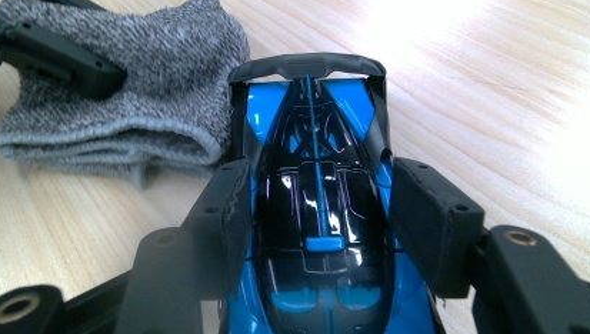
I need to know which is nearer the camera, the point at (376, 176) or the point at (169, 52).
(1) the point at (169, 52)
(2) the point at (376, 176)
Answer: (2) the point at (376, 176)
Could you estimate how far the blue toy car located at (316, 230) is from the camera?
(1) 8.6cm
(2) 2.3cm
(3) 1.2cm
(4) 4.5cm
Answer: (1) 8.6cm
Tell me which of the point at (506, 132) and the point at (237, 191) sits nearer to the lens.
(1) the point at (506, 132)
(2) the point at (237, 191)
Answer: (2) the point at (237, 191)
Do you think the point at (576, 56) or the point at (27, 174) is closer to the camera?
(1) the point at (27, 174)
(2) the point at (576, 56)
Answer: (1) the point at (27, 174)
What is the distance between the camera and the point at (489, 213)?
(1) 13.2cm
(2) 20.6cm
Answer: (1) 13.2cm
